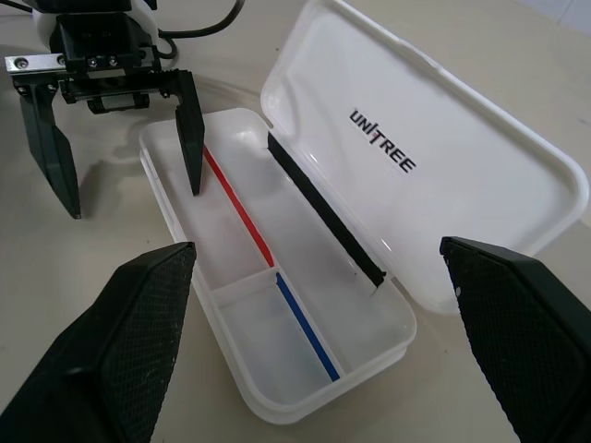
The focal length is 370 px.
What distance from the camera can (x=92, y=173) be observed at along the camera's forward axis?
0.774ft

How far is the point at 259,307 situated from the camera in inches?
7.20

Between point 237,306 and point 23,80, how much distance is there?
0.549 ft

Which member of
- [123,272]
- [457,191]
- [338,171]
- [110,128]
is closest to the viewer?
[123,272]

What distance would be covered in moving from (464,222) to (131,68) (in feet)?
0.640

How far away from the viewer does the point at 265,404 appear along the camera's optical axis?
5.87 inches

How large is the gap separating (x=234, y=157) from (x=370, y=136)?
9.7cm

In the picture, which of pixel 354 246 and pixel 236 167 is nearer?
pixel 354 246

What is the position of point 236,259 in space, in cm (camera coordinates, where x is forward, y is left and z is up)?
(20.0, 3.0, -2.2)

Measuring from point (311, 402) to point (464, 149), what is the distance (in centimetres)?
13.1

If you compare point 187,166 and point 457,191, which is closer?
point 457,191

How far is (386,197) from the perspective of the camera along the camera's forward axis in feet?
0.636

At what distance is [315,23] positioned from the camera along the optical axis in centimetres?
23.6

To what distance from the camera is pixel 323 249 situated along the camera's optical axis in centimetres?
20.9

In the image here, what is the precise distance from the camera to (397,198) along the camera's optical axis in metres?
0.189

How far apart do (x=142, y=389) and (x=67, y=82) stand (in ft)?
0.682

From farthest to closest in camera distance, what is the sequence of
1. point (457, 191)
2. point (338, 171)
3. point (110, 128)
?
point (110, 128)
point (338, 171)
point (457, 191)

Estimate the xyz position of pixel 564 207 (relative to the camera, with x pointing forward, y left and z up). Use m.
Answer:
(0.139, -0.106, 0.005)

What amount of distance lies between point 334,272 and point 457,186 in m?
0.076

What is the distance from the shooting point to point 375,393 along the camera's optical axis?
0.532 ft

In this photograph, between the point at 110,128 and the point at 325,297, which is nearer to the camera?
the point at 325,297

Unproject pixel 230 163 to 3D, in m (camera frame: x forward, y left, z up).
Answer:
(0.247, 0.041, 0.038)

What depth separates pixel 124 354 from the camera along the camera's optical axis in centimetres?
6.1
